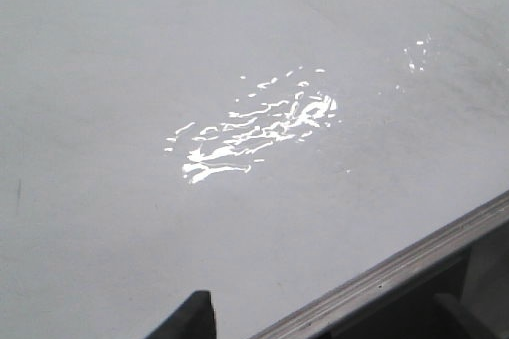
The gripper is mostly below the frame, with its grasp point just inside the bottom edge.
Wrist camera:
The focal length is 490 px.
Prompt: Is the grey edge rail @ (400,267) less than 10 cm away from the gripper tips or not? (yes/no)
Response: No.

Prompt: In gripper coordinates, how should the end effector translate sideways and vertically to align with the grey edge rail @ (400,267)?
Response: 5.3 cm to the right, 8.4 cm down.

